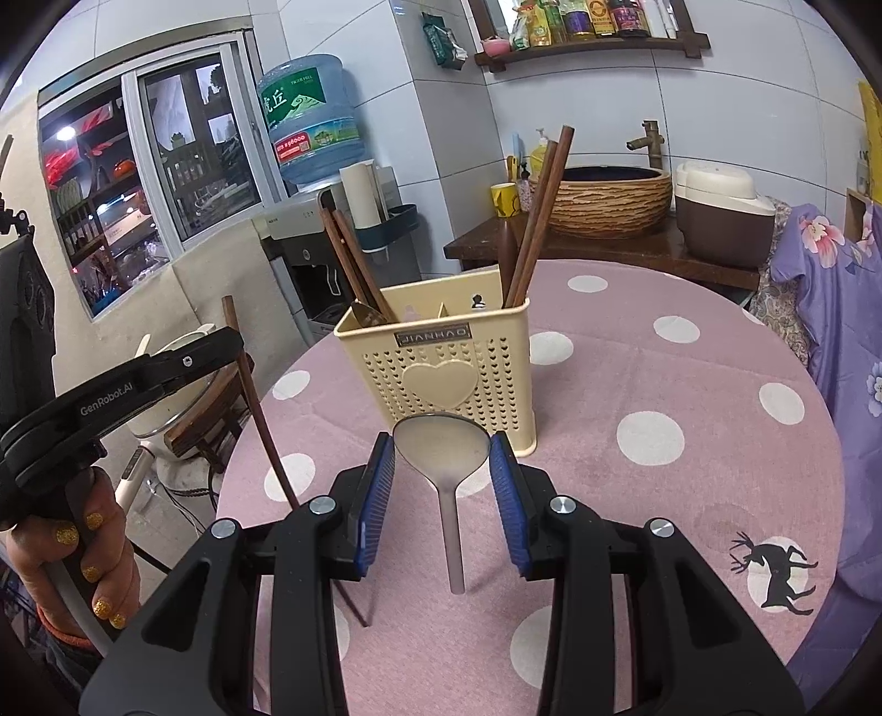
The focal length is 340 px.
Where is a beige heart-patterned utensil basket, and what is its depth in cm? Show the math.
Position in the image: (461, 359)
Edge pixels: (359, 371), (529, 361)
Size in the image = √((529 - 359)² + (371 - 361)²) = 170 px
Actual size ≈ 12.9 cm
Distance = focal length × actual size / size in the image = 340 × 12.9 / 170 = 25.8 cm
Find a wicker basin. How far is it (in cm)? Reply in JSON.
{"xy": [601, 202], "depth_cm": 60.8}
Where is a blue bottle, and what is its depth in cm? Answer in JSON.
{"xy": [304, 103], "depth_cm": 64.8}
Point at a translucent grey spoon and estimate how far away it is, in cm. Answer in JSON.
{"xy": [442, 446], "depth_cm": 14.4}
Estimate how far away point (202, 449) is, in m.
0.477
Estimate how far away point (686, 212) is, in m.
0.485
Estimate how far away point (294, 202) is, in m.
0.789
